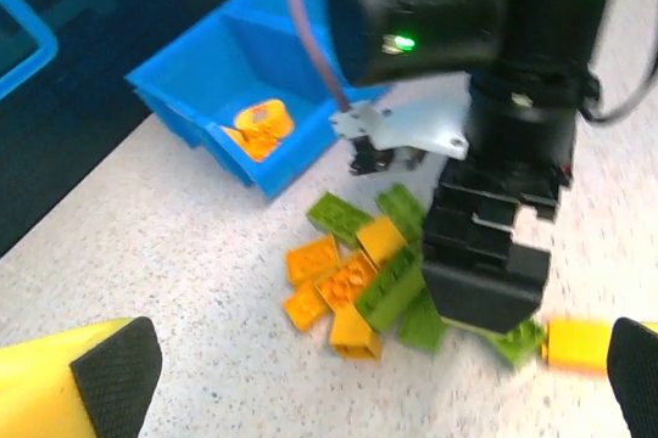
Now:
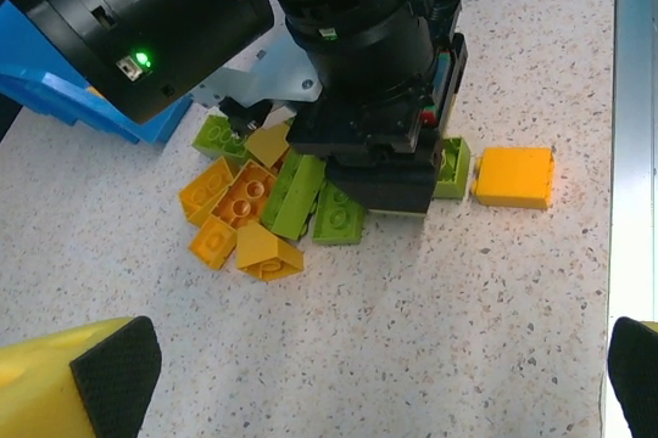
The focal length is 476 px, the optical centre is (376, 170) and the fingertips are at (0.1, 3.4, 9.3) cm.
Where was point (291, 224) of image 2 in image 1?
[383, 320]
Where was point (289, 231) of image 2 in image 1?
[379, 325]
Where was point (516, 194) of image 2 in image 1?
[584, 360]
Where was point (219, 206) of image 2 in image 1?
[323, 280]
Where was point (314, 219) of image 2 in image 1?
[402, 321]
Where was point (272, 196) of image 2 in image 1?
[370, 288]
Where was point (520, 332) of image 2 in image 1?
out of view
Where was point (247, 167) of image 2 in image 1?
[356, 256]
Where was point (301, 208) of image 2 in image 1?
[395, 309]
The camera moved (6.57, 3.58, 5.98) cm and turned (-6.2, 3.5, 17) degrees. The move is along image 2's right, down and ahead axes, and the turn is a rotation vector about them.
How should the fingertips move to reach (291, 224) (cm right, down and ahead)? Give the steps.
Same point in image 1: (383, 320)
Lens distortion: small
Corrected for the turn = (383, 320) rotated by (6.2, -3.5, -17) degrees = (389, 261)
Shift in x = 389 - 291 = 98 px
Pixels from centre = 389 - 376 = 13 px
Depth = (focal length · move right - pixels from centre · move ahead) / shift = (476 · 6.57 - 13 · 5.98) / 98 = (3127.32 - 77.74) / 98 = 3049.58 / 98 = 31.1 cm
Right of the camera = (x - centre x) · depth / focal length = (291 - 376) · 31.1 / 476 = -5.6 cm
Down from the camera = (y - centre y) · depth / focal length = (224 - 170) · 31.1 / 476 = 3.5 cm
Offset = (right, down, depth) - fingertips = (-5.6, 3.5, 31.1) - (0.1, 3.4, 9.3) = (-5.7, 0.1, 21.8) cm
Between the fingers? no
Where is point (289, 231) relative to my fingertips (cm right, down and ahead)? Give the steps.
Same point in image 1: (379, 325)
Lens distortion: small
Corrected for the turn = (379, 325) rotated by (6.2, -3.5, -17) degrees = (387, 267)
Shift in x = 387 - 289 = 98 px
Pixels from centre = 387 - 376 = 11 px
Depth = (focal length · move right - pixels from centre · move ahead) / shift = (476 · 6.57 - 11 · 5.98) / 98 = (3127.32 - 65.78) / 98 = 3061.54 / 98 = 31.2 cm
Right of the camera = (x - centre x) · depth / focal length = (289 - 376) · 31.2 / 476 = -5.7 cm
Down from the camera = (y - centre y) · depth / focal length = (231 - 170) · 31.2 / 476 = 4.0 cm
Offset = (right, down, depth) - fingertips = (-5.7, 4.0, 31.2) - (0.1, 3.4, 9.3) = (-5.8, 0.6, 21.9) cm
Between the fingers? no
